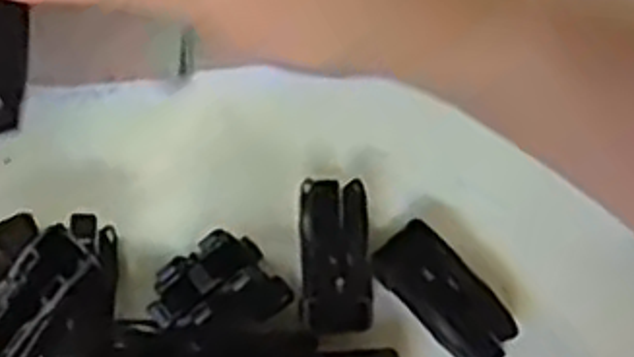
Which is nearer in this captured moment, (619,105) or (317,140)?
(619,105)

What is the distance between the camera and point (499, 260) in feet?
1.172

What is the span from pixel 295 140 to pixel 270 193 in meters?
0.019

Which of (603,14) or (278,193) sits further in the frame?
(278,193)

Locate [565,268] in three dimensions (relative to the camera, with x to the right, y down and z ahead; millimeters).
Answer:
(77, 28, 357)

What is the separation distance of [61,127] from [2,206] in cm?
3.3

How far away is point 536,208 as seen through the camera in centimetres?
35.9

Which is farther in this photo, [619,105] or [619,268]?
[619,268]

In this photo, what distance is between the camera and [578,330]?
13.93 inches

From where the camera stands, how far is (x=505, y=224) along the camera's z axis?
1.176 ft

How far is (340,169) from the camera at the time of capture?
0.357 meters

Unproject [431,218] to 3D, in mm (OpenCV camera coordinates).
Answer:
(36, 13, 358)

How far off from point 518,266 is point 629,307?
35 millimetres

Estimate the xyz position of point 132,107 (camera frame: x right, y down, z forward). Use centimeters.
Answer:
(-5.9, -2.3, 35.5)

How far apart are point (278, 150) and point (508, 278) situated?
82 mm

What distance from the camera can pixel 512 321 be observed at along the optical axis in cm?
34.3

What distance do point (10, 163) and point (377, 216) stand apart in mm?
116

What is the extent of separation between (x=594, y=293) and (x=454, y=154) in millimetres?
61

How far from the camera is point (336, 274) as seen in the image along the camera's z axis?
1.123 feet

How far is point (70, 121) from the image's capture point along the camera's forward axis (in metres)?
0.351

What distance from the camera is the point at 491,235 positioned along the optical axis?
1.176ft
